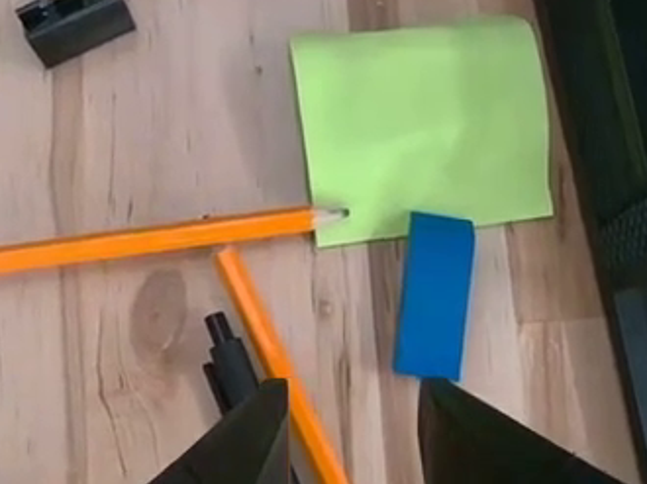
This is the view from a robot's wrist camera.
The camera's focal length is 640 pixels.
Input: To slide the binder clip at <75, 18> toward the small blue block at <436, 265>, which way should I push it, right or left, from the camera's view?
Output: right
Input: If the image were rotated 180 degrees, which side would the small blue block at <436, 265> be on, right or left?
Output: left
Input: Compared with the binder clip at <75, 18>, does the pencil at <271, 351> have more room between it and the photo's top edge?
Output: yes
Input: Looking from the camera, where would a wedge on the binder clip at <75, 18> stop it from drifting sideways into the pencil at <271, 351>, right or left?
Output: right
